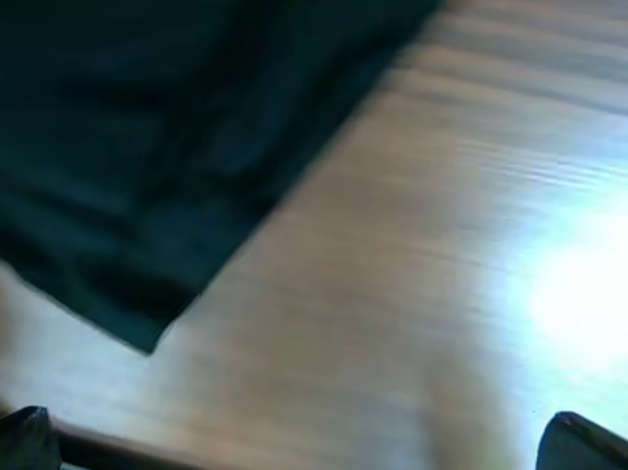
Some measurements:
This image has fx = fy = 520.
Q1. Point the gripper at the navy garment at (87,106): going by the camera picture, up or down?
A1. up

Q2. For alignment with the navy garment, what lateral step should the arm take? (in metres)
A2. left 0.089 m

